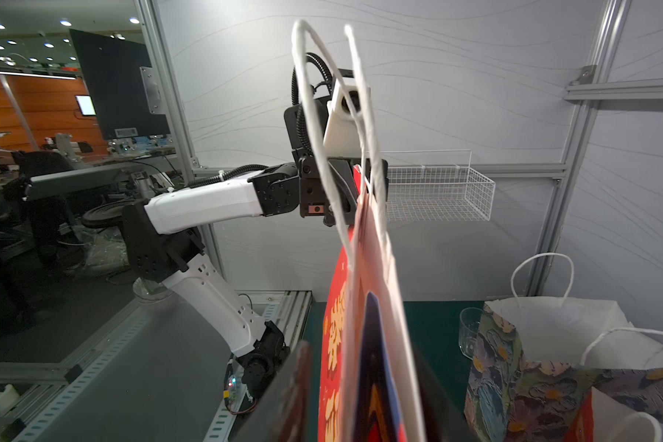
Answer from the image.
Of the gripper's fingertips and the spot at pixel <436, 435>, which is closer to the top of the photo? the gripper's fingertips
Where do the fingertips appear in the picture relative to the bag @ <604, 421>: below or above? above
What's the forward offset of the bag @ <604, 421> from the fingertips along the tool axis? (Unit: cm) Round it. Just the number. 8
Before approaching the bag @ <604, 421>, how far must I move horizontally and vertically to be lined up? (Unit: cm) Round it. 26 right, then 20 down
